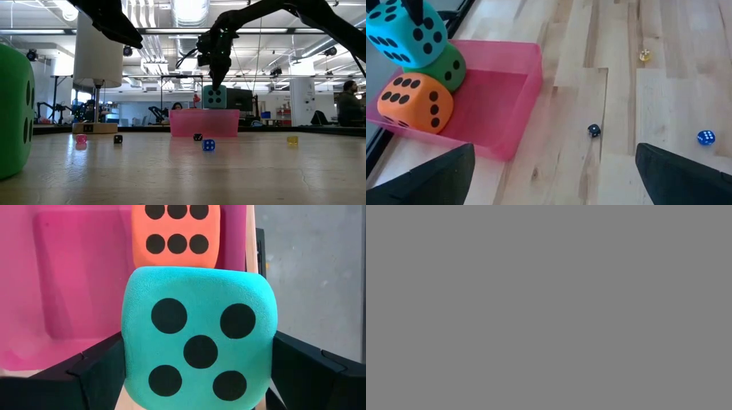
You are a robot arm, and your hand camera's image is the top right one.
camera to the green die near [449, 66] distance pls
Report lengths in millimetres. Approximately 394 millimetres.
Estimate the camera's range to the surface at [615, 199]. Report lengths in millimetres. Its depth is about 274 millimetres.
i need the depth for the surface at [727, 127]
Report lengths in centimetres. Looks like 30.3 centimetres.
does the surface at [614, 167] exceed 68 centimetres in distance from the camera No
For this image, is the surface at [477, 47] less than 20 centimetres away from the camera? No
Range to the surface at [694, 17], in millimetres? That's 432 millimetres.
